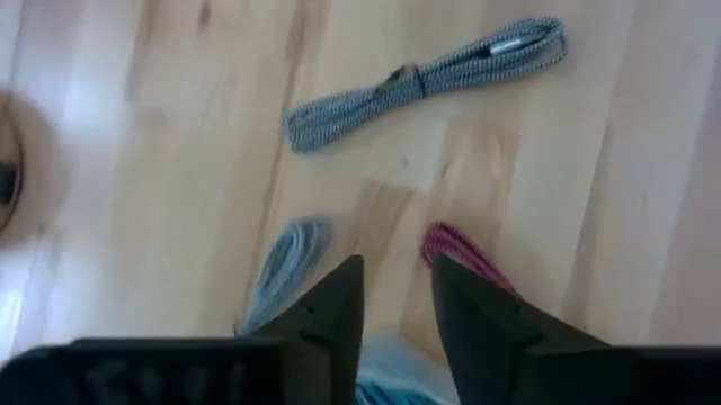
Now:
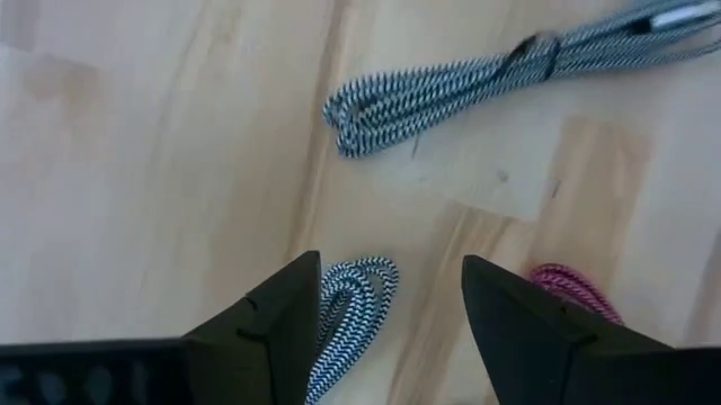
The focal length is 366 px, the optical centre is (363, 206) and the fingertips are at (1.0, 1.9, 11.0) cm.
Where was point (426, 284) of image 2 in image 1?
[353, 236]
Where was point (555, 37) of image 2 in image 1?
[415, 67]
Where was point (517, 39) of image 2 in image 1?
[391, 70]
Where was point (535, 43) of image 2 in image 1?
[404, 71]
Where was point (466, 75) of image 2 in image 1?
[357, 98]
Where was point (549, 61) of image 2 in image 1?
[418, 82]
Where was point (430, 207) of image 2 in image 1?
[354, 184]
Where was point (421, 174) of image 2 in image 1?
[347, 162]
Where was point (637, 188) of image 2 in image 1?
[510, 166]
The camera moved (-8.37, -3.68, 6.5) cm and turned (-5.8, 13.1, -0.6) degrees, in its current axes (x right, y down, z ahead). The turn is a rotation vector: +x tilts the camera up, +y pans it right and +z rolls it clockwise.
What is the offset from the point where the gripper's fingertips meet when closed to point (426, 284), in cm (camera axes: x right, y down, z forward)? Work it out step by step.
Match in image 1: (353, 236)
Lens distortion: small
Corrected for the turn = (353, 236) rotated by (5.8, -13.1, 0.6) degrees = (267, 199)
Disparity in x = 267 - 426 = -159 px
Pixels from centre = 267 - 363 = -96 px
Depth = (focal length × move right - pixels from centre × move ahead) / disparity = (366 × (-8.37) - (-96) × 6.5) / (-159) = (-3063.42 - (-624)) / (-159) = -2439.42 / (-159) = 15.3 cm
Right of the camera = (x - centre x) × depth / focal length = (426 - 363) × 15.3 / 366 = 2.6 cm
Down from the camera = (y - centre y) × depth / focal length = (284 - 206) × 15.3 / 366 = 3.3 cm
Offset = (right, down, depth) - fingertips = (2.6, 3.3, 15.3) - (1.0, 1.9, 11.0) = (1.6, 1.4, 4.3) cm
Would closing now pinch that exact spot? no
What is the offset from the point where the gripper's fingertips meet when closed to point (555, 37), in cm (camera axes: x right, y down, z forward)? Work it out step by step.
Match in image 1: (415, 67)
Lens distortion: small
Corrected for the turn = (415, 67) rotated by (5.8, -13.1, 0.6) degrees = (333, 24)
Disparity in x = 333 - 555 = -222 px
Pixels from centre = 333 - 363 = -30 px
Depth = (focal length × move right - pixels from centre × move ahead) / disparity = (366 × (-8.37) - (-30) × 6.5) / (-222) = (-3063.42 - (-195)) / (-222) = -2868.42 / (-222) = 12.9 cm
Right of the camera = (x - centre x) × depth / focal length = (555 - 363) × 12.9 / 366 = 6.8 cm
Down from the camera = (y - centre y) × depth / focal length = (37 - 206) × 12.9 / 366 = -6.0 cm
Offset = (right, down, depth) - fingertips = (6.8, -6.0, 12.9) - (1.0, 1.9, 11.0) = (5.8, -7.9, 1.9) cm
Would closing now pinch that exact spot? no
